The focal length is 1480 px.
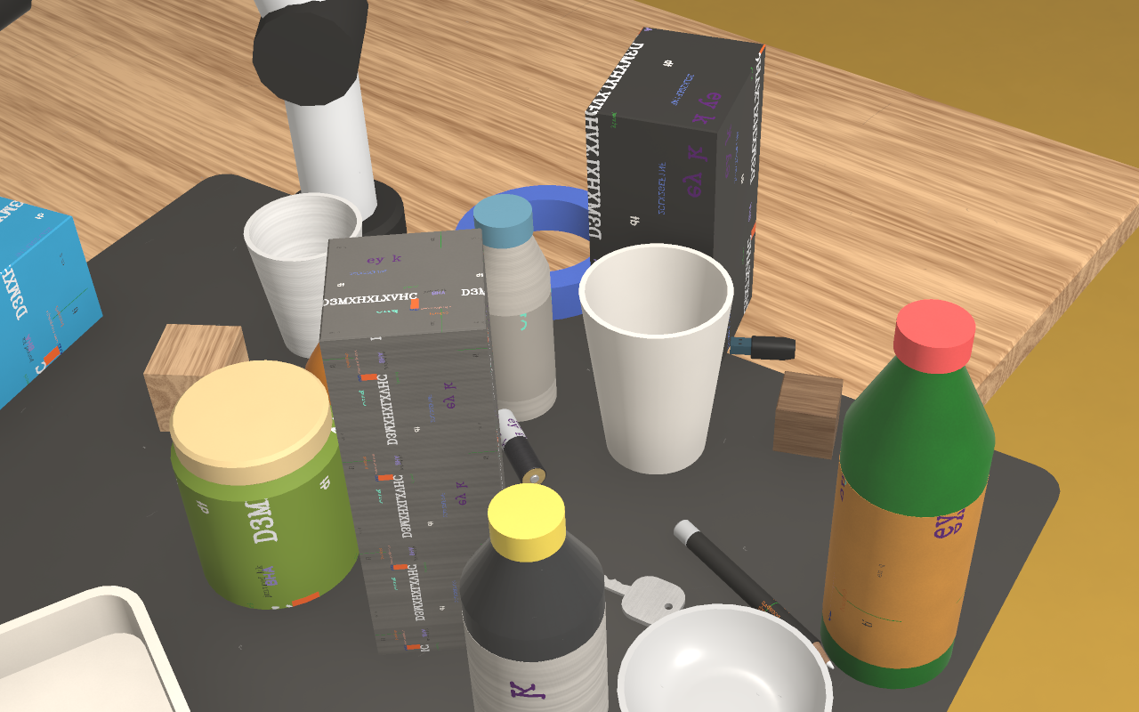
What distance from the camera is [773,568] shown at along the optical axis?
730mm

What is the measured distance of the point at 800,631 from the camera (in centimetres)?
68.7

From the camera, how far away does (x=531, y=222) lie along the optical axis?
754 mm

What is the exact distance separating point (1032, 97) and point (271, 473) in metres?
1.85

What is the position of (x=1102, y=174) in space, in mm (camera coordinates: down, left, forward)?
(-120, -352, 981)

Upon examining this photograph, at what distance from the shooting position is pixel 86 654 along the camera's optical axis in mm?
701

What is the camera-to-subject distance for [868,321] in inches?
34.40

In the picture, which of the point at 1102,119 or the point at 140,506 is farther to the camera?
the point at 1102,119

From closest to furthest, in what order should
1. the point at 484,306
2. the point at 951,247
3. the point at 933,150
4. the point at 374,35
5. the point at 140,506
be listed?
the point at 484,306 → the point at 140,506 → the point at 951,247 → the point at 933,150 → the point at 374,35

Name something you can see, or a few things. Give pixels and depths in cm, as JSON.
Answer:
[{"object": "jar", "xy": [263, 484], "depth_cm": 66.7}]

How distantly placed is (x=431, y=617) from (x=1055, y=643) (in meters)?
0.97

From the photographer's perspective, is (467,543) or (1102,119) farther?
(1102,119)

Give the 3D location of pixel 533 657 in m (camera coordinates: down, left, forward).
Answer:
(0.119, 0.014, 0.587)

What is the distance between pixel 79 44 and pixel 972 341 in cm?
84.4

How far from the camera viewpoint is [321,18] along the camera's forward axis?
803 mm

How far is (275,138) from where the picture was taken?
3.456ft

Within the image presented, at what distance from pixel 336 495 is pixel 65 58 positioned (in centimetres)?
61.4

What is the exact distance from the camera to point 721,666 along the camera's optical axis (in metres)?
0.68
